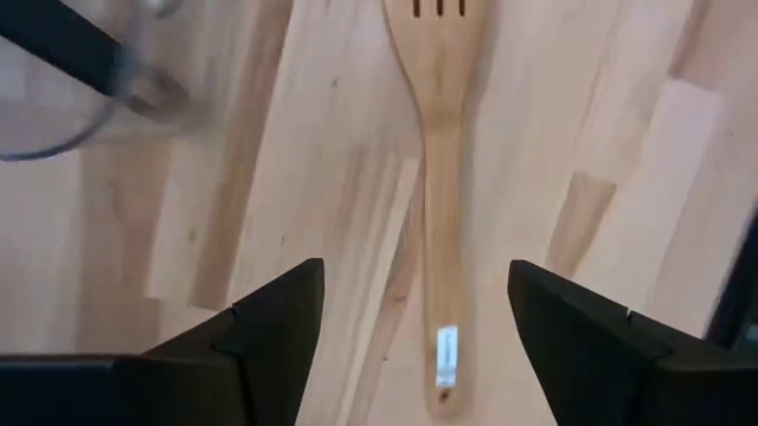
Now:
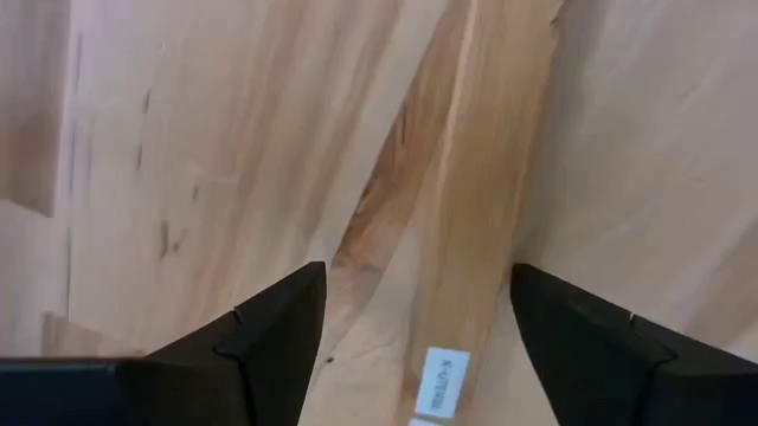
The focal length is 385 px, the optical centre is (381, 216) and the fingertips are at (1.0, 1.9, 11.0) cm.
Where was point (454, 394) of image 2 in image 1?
[454, 352]
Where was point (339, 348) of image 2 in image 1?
[389, 351]
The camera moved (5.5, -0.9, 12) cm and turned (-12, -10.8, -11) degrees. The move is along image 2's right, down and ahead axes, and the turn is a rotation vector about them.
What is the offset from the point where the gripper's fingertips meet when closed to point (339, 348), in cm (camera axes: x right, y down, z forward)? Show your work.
Same point in image 1: (389, 351)
Lens distortion: small
With the camera's turn undone = (389, 351) rotated by (12, 10.8, 11) degrees = (443, 273)
Disparity in x = 443 - 339 = 104 px
Pixels from centre = 443 - 381 = 62 px
Depth = (focal length * move right - pixels from centre * move ahead) / disparity = (385 * 5.5 - 62 * 12) / 104 = (2117.5 - 744) / 104 = 1373.5 / 104 = 13.2 cm
Right of the camera = (x - centre x) * depth / focal length = (339 - 381) * 13.2 / 385 = -1.4 cm
Down from the camera = (y - centre y) * depth / focal length = (348 - 216) * 13.2 / 385 = 4.5 cm
Offset = (right, down, depth) - fingertips = (-1.4, 4.5, 13.2) - (1.0, 1.9, 11.0) = (-2.4, 2.6, 2.2) cm
Between the fingers? no
